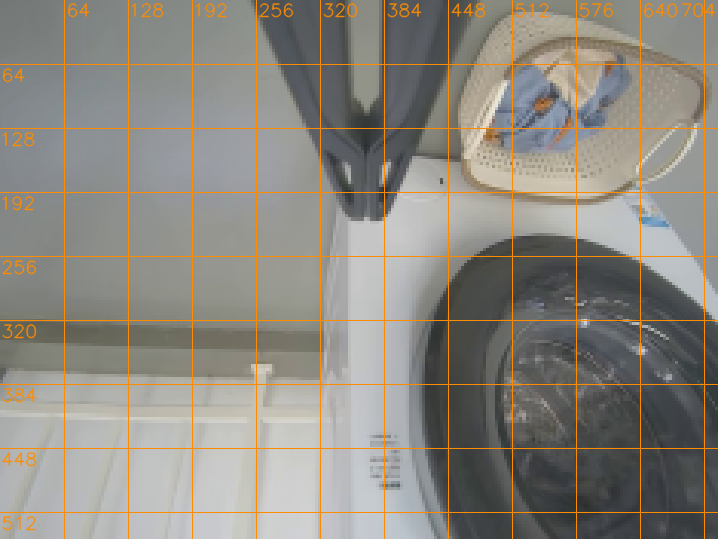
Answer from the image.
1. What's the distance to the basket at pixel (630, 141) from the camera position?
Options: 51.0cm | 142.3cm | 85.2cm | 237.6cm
51.0cm
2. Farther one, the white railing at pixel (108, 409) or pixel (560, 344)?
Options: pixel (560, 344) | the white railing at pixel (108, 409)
the white railing at pixel (108, 409)
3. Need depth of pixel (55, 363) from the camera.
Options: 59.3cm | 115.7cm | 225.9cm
115.7cm
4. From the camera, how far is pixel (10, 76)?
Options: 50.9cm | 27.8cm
50.9cm
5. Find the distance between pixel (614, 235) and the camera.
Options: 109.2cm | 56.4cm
56.4cm
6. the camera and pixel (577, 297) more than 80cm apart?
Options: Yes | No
No
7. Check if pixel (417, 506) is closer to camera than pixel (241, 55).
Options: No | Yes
Yes
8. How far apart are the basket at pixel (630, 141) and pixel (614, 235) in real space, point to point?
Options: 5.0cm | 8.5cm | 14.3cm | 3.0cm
14.3cm
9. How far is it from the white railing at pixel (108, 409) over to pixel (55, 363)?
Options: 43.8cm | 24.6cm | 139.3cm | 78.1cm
24.6cm
